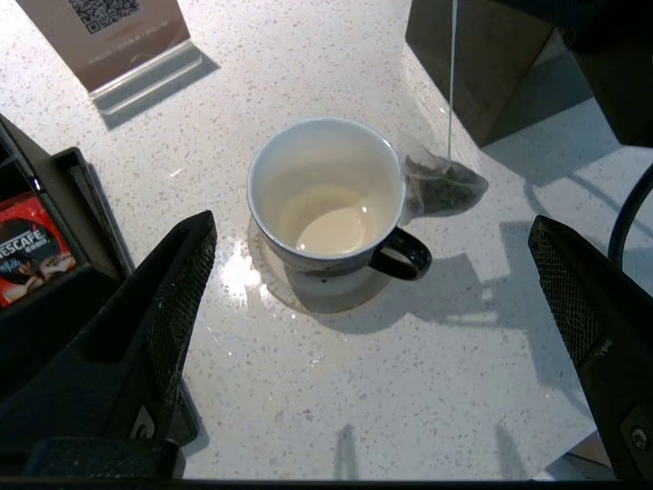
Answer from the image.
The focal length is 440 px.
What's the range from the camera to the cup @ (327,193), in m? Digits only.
0.323
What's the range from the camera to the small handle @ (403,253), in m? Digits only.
0.263
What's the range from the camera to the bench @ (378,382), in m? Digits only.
0.313
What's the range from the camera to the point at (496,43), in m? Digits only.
0.290
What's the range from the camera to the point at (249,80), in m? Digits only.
0.393
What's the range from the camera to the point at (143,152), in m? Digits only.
0.369
